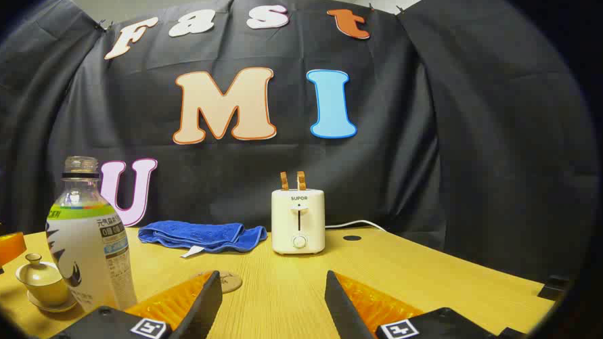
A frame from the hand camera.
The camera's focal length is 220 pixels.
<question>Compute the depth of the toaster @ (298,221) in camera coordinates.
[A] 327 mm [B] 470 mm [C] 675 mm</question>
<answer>[B] 470 mm</answer>
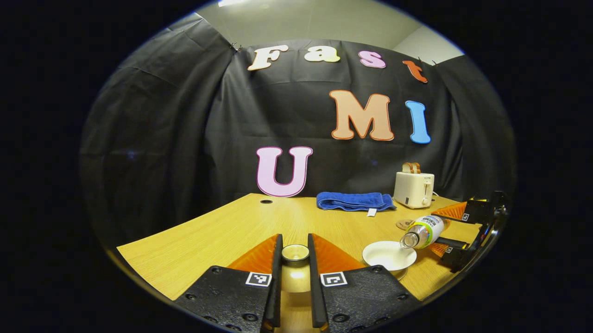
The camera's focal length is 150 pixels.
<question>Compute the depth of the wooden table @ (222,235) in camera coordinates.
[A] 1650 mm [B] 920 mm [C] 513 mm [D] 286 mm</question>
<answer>[D] 286 mm</answer>
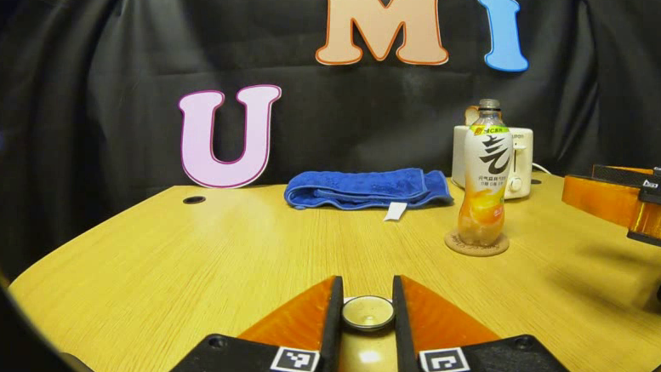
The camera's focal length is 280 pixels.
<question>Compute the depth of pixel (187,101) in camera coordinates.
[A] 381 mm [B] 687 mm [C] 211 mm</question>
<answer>[B] 687 mm</answer>
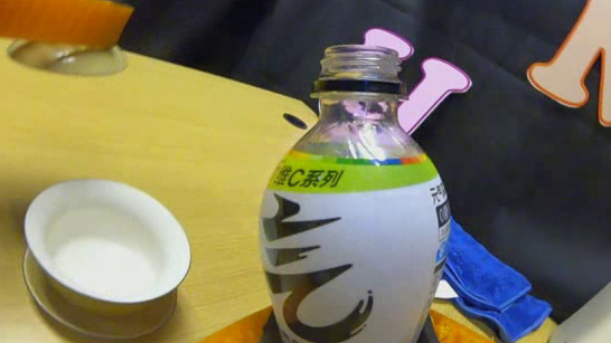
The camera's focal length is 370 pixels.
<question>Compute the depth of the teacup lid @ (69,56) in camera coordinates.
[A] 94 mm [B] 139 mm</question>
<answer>[B] 139 mm</answer>
